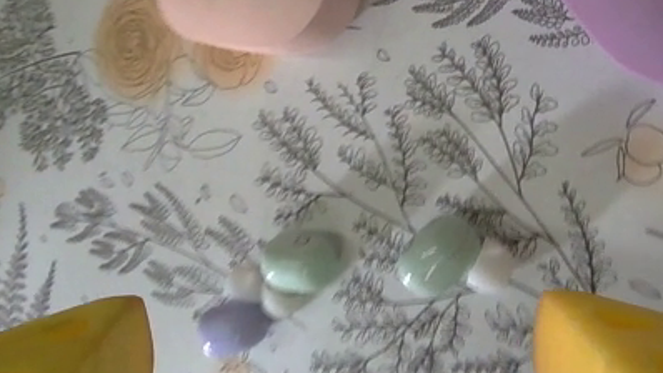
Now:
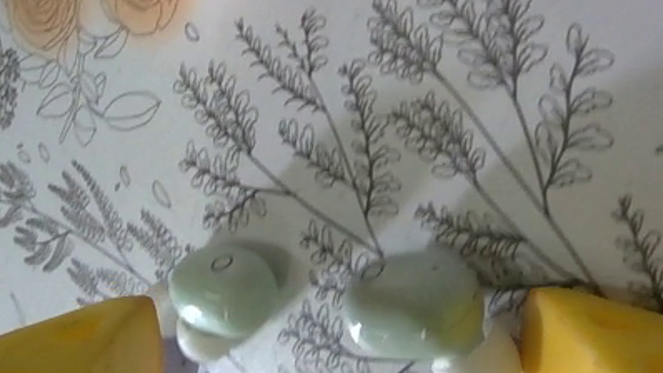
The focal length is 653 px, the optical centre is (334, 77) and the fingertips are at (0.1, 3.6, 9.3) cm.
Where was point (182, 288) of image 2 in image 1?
[271, 260]
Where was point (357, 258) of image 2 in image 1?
[394, 236]
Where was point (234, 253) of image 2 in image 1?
[309, 234]
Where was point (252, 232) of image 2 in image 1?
[315, 224]
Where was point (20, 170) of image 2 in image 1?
[102, 194]
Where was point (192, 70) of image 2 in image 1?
[269, 113]
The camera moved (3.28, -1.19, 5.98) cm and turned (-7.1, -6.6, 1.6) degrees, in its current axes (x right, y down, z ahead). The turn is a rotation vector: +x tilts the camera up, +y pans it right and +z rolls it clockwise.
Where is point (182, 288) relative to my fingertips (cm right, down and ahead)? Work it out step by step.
Same point in image 1: (271, 260)
Lens distortion: small
With the camera's turn undone = (271, 260) rotated by (7.1, 6.6, -1.6) degrees = (351, 175)
Disparity in x = 351 - 182 = 169 px
Pixels from centre = 351 - 334 = 17 px
Depth = (focal length * move right - pixels from centre * move ahead) / disparity = (653 * 3.28 - 17 * 5.98) / 169 = (2141.84 - 101.66) / 169 = 2040.18 / 169 = 12.1 cm
Right of the camera = (x - centre x) * depth / focal length = (182 - 334) * 12.1 / 653 = -2.8 cm
Down from the camera = (y - centre y) * depth / focal length = (288 - 77) * 12.1 / 653 = 3.9 cm
Offset = (right, down, depth) - fingertips = (-2.8, 3.9, 12.1) - (0.1, 3.6, 9.3) = (-2.9, 0.3, 2.8) cm
Between the fingers? no
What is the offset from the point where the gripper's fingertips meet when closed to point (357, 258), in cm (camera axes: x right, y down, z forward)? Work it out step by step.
Same point in image 1: (394, 236)
Lens distortion: small
With the camera's turn undone = (394, 236) rotated by (7.1, 6.6, -1.6) degrees = (472, 152)
Disparity in x = 472 - 357 = 115 px
Pixels from centre = 472 - 334 = 138 px
Depth = (focal length * move right - pixels from centre * move ahead) / disparity = (653 * 3.28 - 138 * 5.98) / 115 = (2141.84 - 825.24) / 115 = 1316.6 / 115 = 11.4 cm
Right of the camera = (x - centre x) * depth / focal length = (357 - 334) * 11.4 / 653 = 0.4 cm
Down from the camera = (y - centre y) * depth / focal length = (258 - 77) * 11.4 / 653 = 3.2 cm
Offset = (right, down, depth) - fingertips = (0.4, 3.2, 11.4) - (0.1, 3.6, 9.3) = (0.3, -0.4, 2.1) cm
Between the fingers? no
